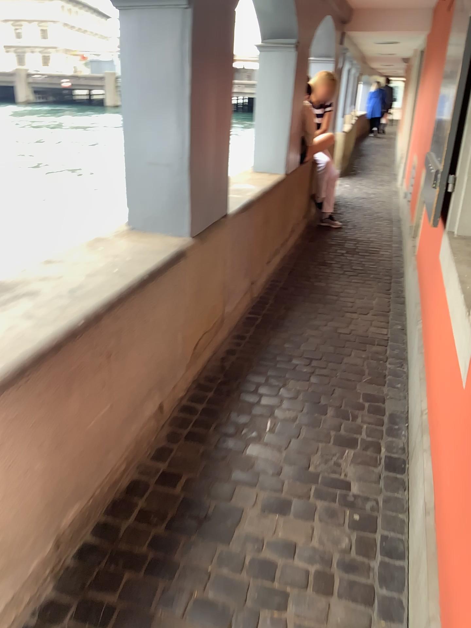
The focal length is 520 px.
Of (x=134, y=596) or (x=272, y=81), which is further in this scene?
(x=272, y=81)

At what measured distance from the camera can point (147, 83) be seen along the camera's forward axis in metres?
2.10

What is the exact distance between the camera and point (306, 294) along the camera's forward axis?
3725mm

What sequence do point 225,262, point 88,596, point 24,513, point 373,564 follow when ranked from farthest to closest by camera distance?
point 225,262 → point 373,564 → point 88,596 → point 24,513

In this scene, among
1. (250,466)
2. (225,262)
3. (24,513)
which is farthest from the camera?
(225,262)

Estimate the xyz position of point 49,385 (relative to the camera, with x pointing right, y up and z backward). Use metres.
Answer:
(-0.48, -0.20, -1.36)

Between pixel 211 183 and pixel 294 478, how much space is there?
4.38ft

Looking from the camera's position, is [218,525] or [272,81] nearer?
[218,525]

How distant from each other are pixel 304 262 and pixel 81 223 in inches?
100

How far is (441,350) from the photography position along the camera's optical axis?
1977 millimetres

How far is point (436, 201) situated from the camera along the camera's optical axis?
2.17 m

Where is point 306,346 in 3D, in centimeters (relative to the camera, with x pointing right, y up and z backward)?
(41, -22, -296)

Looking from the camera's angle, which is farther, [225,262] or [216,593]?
[225,262]

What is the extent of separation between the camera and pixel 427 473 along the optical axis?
1.53 metres

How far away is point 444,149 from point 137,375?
157 cm

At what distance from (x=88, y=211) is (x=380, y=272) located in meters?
2.68

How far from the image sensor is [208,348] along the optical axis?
276 cm

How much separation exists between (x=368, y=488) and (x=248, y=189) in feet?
7.26

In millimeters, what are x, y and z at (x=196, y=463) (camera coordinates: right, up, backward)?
(-145, -592, -1979)

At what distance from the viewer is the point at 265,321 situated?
3268mm

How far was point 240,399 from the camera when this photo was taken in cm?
241

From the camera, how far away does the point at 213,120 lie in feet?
7.56

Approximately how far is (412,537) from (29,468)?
42.3 inches
